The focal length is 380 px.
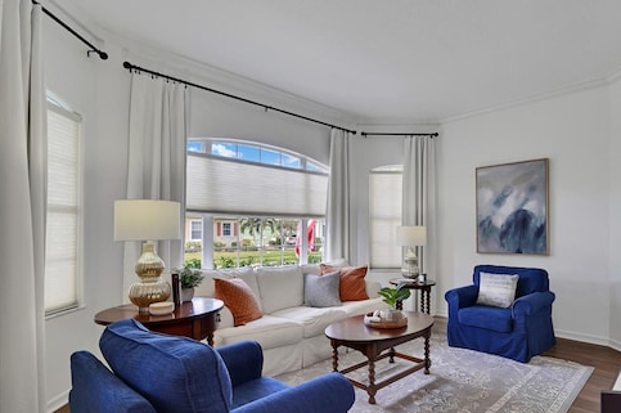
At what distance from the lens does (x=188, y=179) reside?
160 inches

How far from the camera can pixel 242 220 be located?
448cm

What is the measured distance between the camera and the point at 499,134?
15.8 ft

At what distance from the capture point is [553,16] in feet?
9.44

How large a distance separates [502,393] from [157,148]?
141 inches

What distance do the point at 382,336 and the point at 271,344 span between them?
1.03 meters

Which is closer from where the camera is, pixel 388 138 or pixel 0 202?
pixel 0 202

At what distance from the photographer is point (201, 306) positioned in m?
2.76

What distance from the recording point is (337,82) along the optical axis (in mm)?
4374

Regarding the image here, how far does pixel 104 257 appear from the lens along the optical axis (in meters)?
3.37

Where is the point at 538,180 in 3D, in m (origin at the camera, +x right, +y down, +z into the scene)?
(2.78, -0.31, 4.37)

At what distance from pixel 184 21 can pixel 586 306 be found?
494 cm

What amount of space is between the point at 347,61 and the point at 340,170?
175cm

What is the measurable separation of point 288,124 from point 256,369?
340 centimetres

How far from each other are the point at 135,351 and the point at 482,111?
197 inches

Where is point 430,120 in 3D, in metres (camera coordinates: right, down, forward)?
(1.79, -1.26, 5.52)

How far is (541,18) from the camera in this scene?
2921mm

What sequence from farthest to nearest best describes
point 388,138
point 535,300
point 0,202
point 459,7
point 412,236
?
point 388,138, point 412,236, point 535,300, point 459,7, point 0,202

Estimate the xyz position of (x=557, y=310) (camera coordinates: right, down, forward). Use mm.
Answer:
(2961, 1244, 4180)

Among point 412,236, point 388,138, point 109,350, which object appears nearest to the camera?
point 109,350

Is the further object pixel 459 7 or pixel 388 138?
pixel 388 138

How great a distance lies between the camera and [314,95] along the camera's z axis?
4.82m

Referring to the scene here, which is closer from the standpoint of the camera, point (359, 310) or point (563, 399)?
point (563, 399)
